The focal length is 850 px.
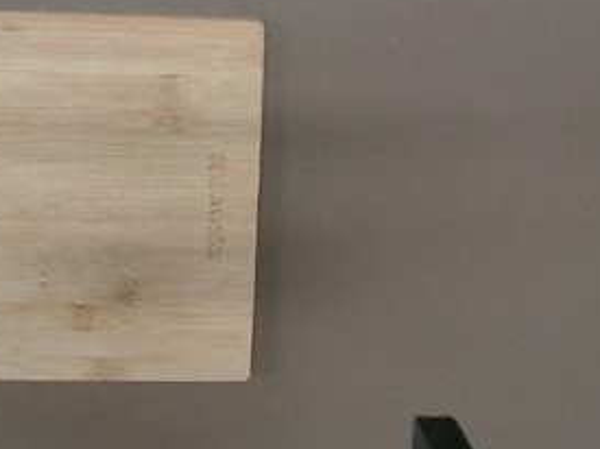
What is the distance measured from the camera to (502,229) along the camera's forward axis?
1.898 ft

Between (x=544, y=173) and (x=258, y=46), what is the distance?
20.9 cm

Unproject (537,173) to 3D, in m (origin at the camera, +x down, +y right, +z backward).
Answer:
(-0.035, 0.154, -0.570)

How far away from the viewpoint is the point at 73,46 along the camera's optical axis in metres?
0.487

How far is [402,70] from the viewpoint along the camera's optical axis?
1.754 feet

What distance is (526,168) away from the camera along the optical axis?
22.35 inches

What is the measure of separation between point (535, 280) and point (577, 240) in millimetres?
38

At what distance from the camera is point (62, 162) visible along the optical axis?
1.669ft

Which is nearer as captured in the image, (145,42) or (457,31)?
(145,42)

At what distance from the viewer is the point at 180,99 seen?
507 millimetres

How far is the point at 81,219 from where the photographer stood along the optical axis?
52.2cm

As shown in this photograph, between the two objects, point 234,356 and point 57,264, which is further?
point 234,356

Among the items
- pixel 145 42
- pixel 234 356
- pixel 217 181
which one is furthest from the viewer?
pixel 234 356

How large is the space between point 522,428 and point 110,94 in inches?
14.48

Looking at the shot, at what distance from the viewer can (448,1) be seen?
0.525 meters

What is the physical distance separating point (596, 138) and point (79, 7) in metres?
0.343

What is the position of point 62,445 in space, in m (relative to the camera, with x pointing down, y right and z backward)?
(0.148, -0.161, -0.580)

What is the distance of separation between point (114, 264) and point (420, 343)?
8.38 inches

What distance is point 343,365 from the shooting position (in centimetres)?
59.1

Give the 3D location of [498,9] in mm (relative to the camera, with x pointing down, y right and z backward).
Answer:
(-136, 124, -531)

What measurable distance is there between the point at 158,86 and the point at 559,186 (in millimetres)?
272

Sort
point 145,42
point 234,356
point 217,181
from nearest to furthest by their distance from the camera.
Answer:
point 145,42
point 217,181
point 234,356

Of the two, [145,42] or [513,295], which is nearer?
[145,42]
